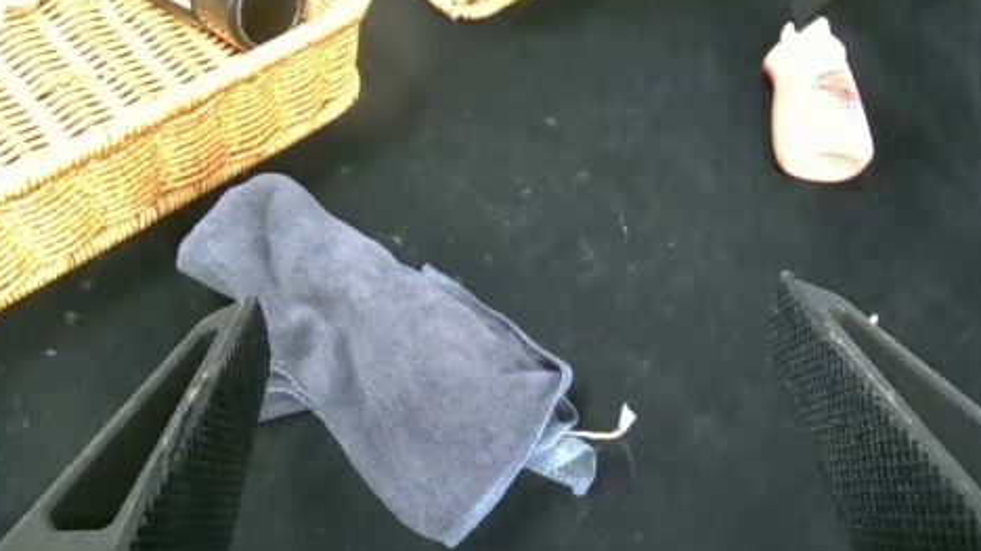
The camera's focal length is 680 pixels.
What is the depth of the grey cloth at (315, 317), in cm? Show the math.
Physical span: about 16.0 cm
Endpoints: (195, 228), (521, 470)
Span in the image = sqrt((521 - 195)^2 + (470 - 228)^2) = 406 px
Depth = focal length * physical span / span in the image = 680 * 16.0 / 406 = 26.8 cm
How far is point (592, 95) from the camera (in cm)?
40.4
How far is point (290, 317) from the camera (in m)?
0.272
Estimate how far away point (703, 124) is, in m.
0.409
